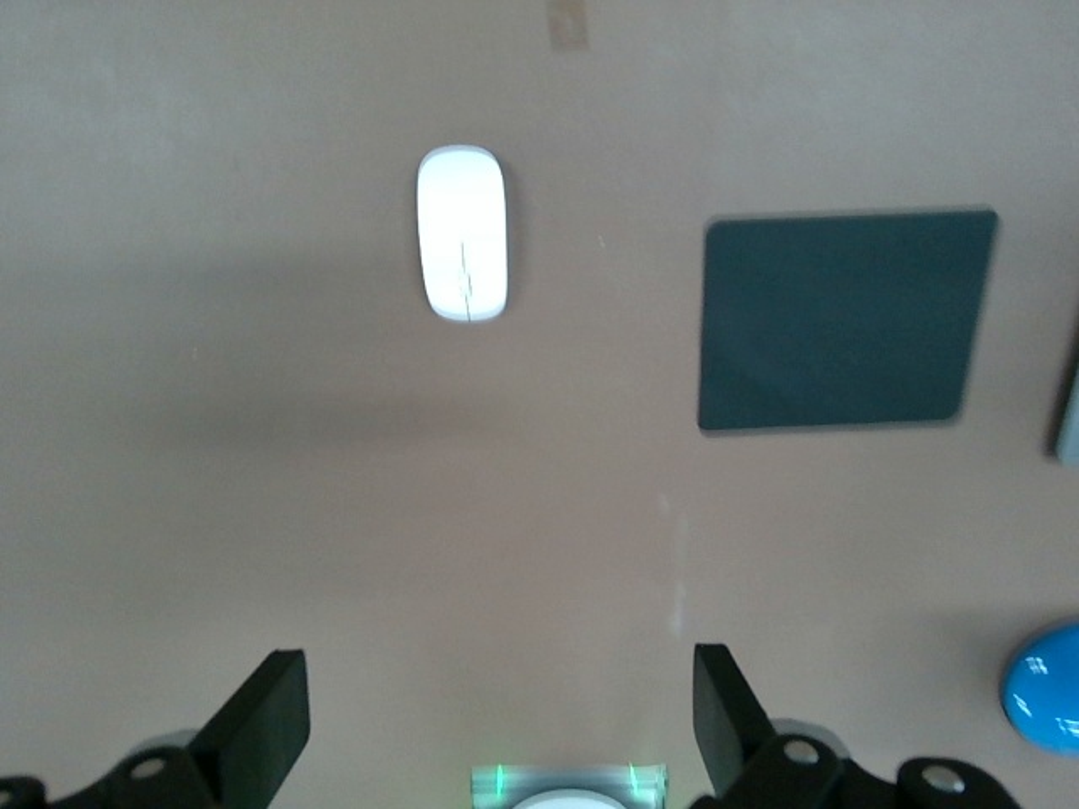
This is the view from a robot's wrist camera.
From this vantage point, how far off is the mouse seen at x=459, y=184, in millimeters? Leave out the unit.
430

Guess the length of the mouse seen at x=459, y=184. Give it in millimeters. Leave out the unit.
116

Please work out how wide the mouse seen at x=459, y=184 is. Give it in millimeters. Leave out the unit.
58

